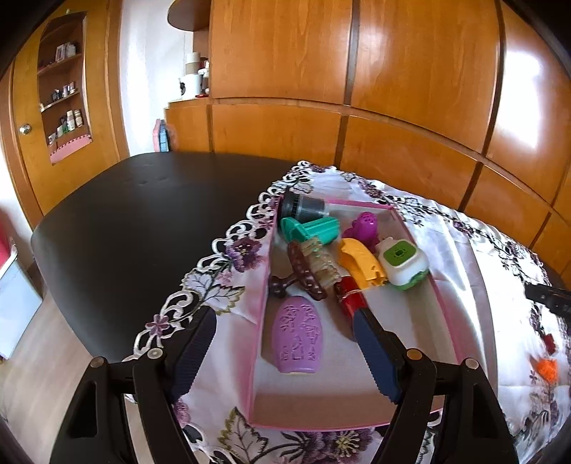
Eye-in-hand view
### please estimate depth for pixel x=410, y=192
The depth is 19.8 in.

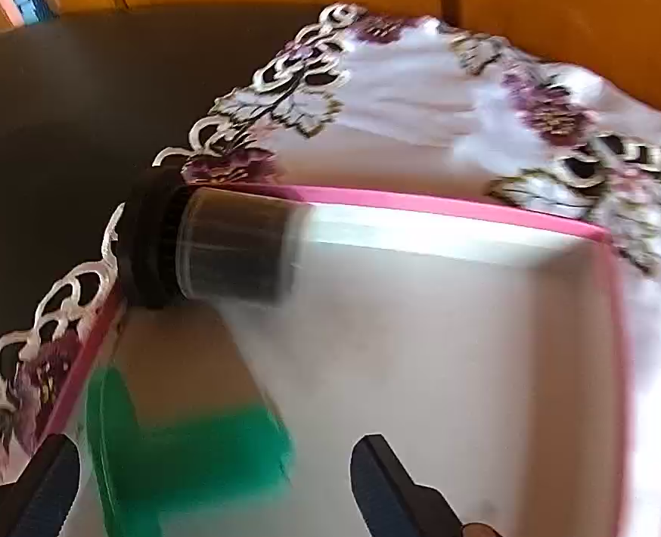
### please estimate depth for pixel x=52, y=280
The depth is 8.4 in.

